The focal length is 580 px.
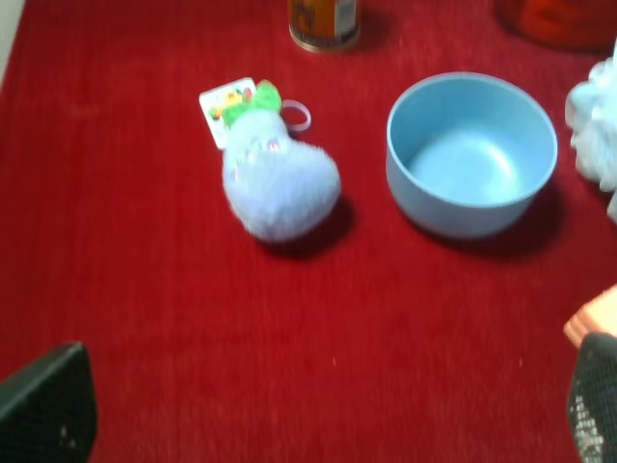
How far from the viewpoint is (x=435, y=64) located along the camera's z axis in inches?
20.25

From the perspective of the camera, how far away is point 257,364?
373mm

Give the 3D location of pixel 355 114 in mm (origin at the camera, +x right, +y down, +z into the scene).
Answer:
(39, -95, 485)

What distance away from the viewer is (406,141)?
441 mm

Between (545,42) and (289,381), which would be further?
(545,42)

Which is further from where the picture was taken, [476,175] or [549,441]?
[476,175]

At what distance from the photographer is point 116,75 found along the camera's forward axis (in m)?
0.510

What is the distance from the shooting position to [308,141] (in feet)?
1.542

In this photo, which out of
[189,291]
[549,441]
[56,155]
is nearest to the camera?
[549,441]

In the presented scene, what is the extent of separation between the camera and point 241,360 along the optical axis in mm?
375

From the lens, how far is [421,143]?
454 mm

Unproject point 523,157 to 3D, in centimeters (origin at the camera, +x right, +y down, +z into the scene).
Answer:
(15.7, -5.2, 43.1)

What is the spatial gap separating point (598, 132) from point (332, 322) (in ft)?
0.754

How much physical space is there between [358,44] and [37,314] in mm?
343

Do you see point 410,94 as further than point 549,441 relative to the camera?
Yes

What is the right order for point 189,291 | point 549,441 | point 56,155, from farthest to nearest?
point 56,155 > point 189,291 > point 549,441

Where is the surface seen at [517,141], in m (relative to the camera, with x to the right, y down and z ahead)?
(0.154, -0.065, 0.435)

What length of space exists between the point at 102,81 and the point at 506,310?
0.374 m

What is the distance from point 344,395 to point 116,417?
139 millimetres

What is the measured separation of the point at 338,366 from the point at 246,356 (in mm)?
59

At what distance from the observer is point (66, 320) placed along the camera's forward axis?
39.0cm

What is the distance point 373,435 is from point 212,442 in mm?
95

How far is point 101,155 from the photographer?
46.3 centimetres
